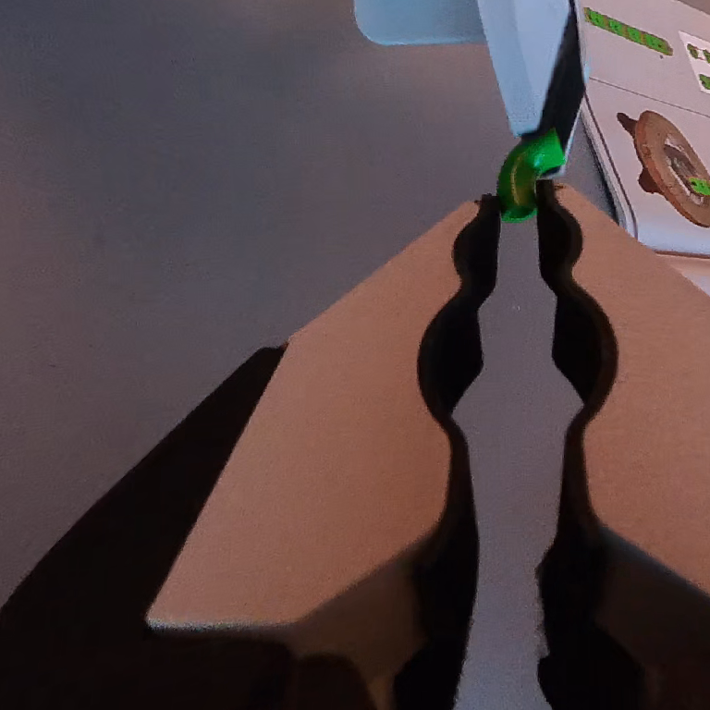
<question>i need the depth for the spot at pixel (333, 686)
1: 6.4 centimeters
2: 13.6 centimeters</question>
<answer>1: 6.4 centimeters</answer>
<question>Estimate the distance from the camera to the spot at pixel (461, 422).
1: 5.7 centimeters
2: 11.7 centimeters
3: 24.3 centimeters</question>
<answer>3: 24.3 centimeters</answer>
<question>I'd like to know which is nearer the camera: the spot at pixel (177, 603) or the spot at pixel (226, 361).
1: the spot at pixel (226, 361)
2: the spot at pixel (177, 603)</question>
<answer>2: the spot at pixel (177, 603)</answer>
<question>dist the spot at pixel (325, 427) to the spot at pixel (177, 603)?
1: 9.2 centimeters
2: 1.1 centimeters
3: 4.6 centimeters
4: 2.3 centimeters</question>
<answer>4: 2.3 centimeters</answer>
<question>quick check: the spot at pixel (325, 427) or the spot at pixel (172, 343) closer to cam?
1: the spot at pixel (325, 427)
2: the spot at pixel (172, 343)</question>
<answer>1: the spot at pixel (325, 427)</answer>
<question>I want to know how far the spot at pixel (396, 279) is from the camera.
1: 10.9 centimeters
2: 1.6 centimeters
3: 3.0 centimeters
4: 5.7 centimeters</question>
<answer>1: 10.9 centimeters</answer>
